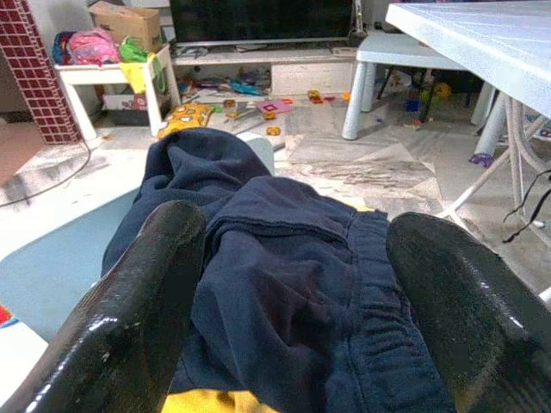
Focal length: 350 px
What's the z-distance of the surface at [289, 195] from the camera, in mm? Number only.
268

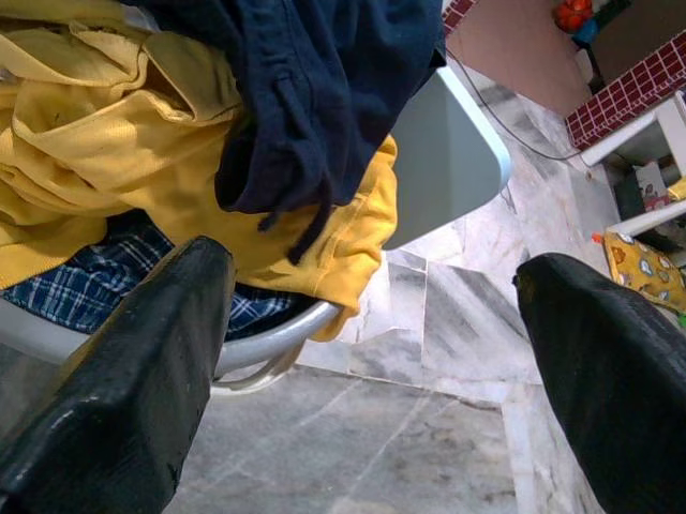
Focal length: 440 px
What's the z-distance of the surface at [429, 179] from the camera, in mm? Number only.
438

